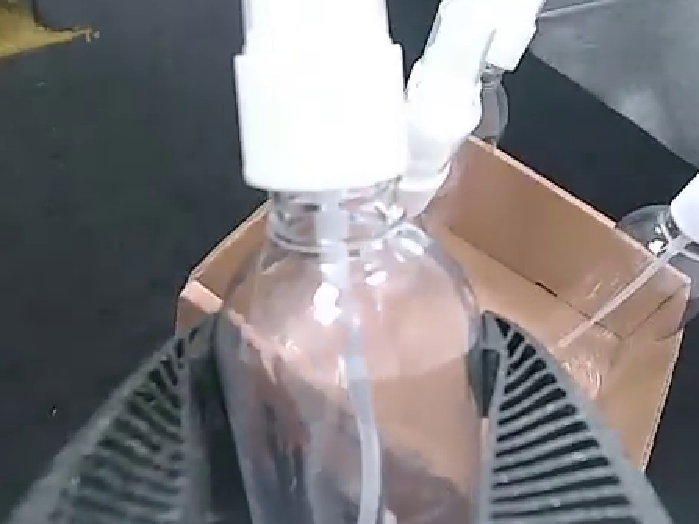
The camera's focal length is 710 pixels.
Operator: ok so the spot at pixel (596, 22) and the spot at pixel (124, 348), which one is further away from the camera in this shot
Robot: The spot at pixel (596, 22) is further away.
Operator: From where the camera sits, does the spot at pixel (684, 33) lie nearer than the box seen at (560, 268)?
Robot: No
Operator: Judge whether the spot at pixel (47, 240) lies more than 470 millimetres away from the camera.
Robot: No
Operator: From the camera, how far is the spot at pixel (202, 376)? (Unit: millimetres)
Robot: I'd estimate 115 millimetres.
Operator: For this image, determine the depth of the spot at pixel (57, 357). (Unit: millimetres)
Robot: Maybe 258 millimetres.
Operator: Length of the straight line joining the spot at pixel (684, 33) and the spot at pixel (124, 348)? (Unit: millimetres)
Robot: It comes to 355 millimetres.
Operator: How far is the spot at pixel (113, 341) from where the picture was taken? (Unit: millimetres)
Robot: 267 millimetres or so.
Operator: Compute the norm of the vector from the box seen at (560, 268) to the spot at pixel (47, 240). (Unit: millimetres)
Robot: They're about 221 millimetres apart.
